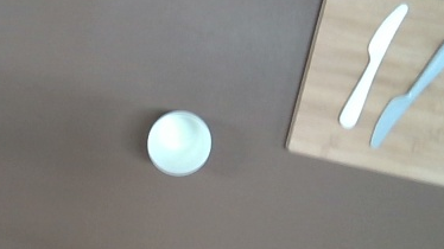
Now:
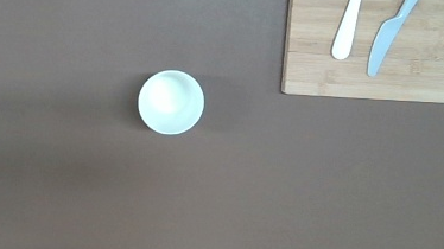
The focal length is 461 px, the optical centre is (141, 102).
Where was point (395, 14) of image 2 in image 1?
[405, 93]
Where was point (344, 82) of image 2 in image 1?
[347, 149]
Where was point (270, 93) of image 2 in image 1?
[274, 147]
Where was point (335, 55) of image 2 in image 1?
[342, 121]
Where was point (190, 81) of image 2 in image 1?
[200, 124]
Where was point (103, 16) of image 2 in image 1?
[128, 47]
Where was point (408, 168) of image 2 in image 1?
[395, 241]
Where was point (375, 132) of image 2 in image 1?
[369, 201]
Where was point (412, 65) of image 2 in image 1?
[414, 144]
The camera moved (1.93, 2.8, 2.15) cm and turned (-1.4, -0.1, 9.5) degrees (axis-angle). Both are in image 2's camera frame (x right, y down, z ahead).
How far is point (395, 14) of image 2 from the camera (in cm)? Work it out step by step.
In image 1: (405, 93)
Lens distortion: small
With the camera's turn undone = (405, 93) rotated by (1.4, 0.1, -9.5) degrees = (401, 38)
Shift in y = 38 - 14 = 24 px
Pixels from centre = 38 - 102 = -64 px
Depth = (focal length · move down - pixels from centre · move ahead) / shift = (461 · 2.8 - (-64) · 2.15) / 24 = (1290.8 - (-137.6)) / 24 = 1428.4 / 24 = 59.5 cm
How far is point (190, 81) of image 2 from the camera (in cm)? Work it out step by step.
In image 1: (200, 124)
Lens distortion: small
With the camera's turn undone = (200, 124) rotated by (1.4, 0.1, -9.5) degrees = (203, 103)
Shift in y = 103 - 81 = 22 px
Pixels from centre = 103 - 102 = 1 px
Depth = (focal length · move down - pixels from centre · move ahead) / shift = (461 · 2.8 - 1 · 2.15) / 22 = (1290.8 - 2.15) / 22 = 1288.65 / 22 = 58.6 cm
